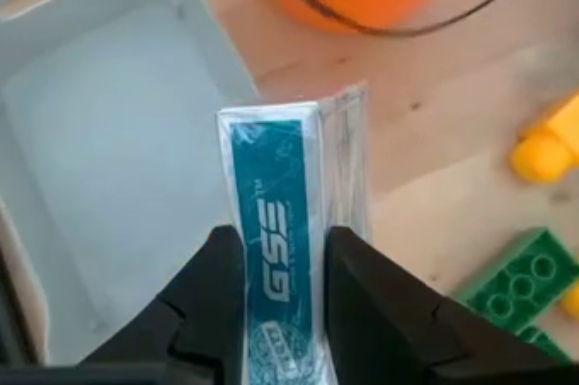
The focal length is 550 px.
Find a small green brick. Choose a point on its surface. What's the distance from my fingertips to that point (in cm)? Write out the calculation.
Where the fingertips would meet: at (277, 246), depth ~ 11.0 cm
Small green brick: at (533, 273), depth ~ 28.9 cm
Ahead = object depth - fingertip depth = 28.9 - 11.0 = 17.9 cm
Right of the fingertips ~ 15.2 cm
Down from the fingertips ~ 4.6 cm
Distance = sqrt(ahead**2 + right**2 + down**2) = sqrt(17.9**2 + 15.2**2 + 4.6**2) = 23.9 cm
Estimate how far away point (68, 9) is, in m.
0.31
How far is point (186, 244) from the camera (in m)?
0.31
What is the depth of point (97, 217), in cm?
31.4
